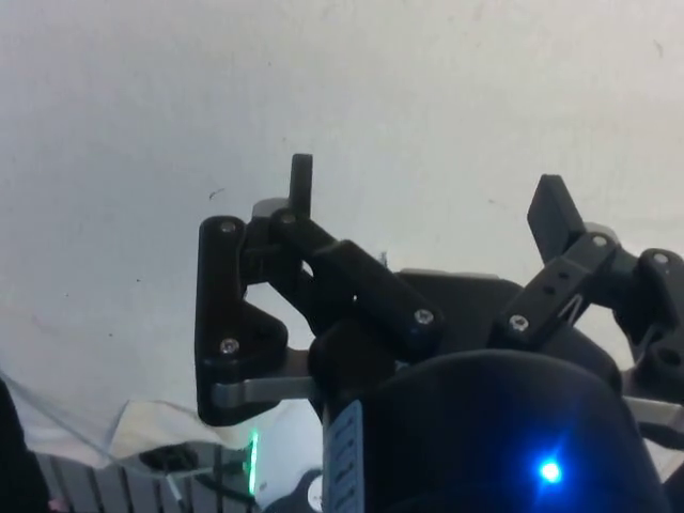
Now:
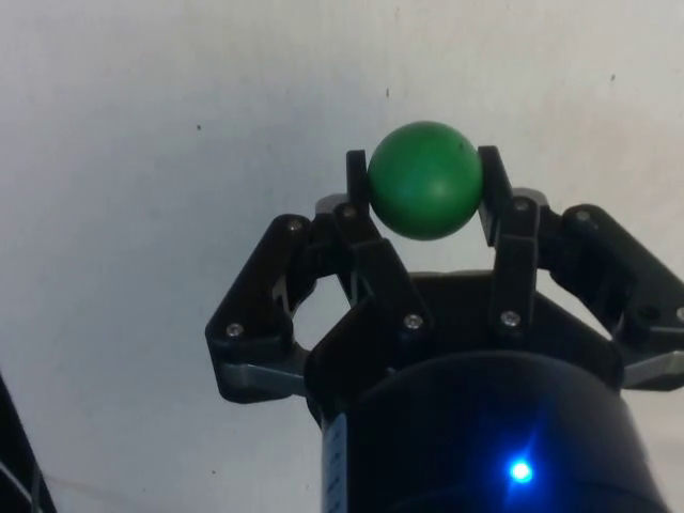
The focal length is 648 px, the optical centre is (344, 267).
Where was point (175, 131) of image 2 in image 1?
out of view
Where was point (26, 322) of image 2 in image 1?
out of view
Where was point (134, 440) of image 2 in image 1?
[58, 245]
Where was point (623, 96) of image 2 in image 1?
out of view
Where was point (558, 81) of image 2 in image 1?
out of view
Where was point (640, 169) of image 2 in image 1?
out of view
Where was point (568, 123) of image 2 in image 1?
out of view
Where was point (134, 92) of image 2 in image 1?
out of view
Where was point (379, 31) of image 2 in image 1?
out of view
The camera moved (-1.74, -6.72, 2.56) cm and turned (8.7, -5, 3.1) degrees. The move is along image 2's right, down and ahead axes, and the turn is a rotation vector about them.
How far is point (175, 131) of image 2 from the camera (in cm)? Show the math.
In image 1: out of view, so can't triangulate
Depth by eye ≈ 39.4 cm
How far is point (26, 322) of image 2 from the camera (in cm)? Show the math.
In image 1: out of view, so can't triangulate
Depth by eye ≈ 48.5 cm
